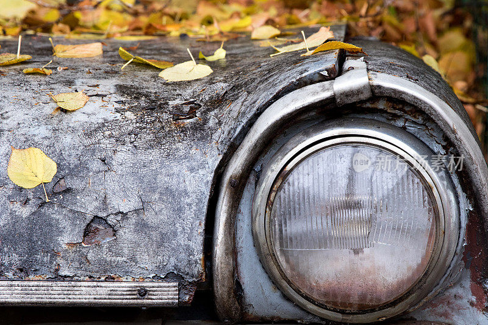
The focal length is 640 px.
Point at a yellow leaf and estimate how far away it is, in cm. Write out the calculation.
Position in the image: (310, 41)
Edge pixels: (269, 55), (332, 32)
Size in the image = √((332 - 269)² + (55 - 32)²) = 67 px
True size ≈ 8.6 cm
Distance = focal length × true size / size in the image = 640 × 8.6 / 67 = 82.1 cm
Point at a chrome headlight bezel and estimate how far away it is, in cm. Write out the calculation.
Position in the image: (371, 138)
Edge pixels: (263, 169), (455, 248)
Size in the image = √((455 - 263)² + (248 - 169)²) = 208 px
True size ≈ 20.1 cm
Distance = focal length × true size / size in the image = 640 × 20.1 / 208 = 61.8 cm
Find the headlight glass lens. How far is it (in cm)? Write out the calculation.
Position in the image: (352, 226)
Edge pixels: (272, 203), (433, 249)
Size in the image = √((433 - 272)² + (249 - 203)²) = 167 px
True size ≈ 16.0 cm
Distance = focal length × true size / size in the image = 640 × 16.0 / 167 = 61.3 cm
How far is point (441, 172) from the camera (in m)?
0.617
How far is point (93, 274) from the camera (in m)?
0.639
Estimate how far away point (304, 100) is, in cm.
62.4
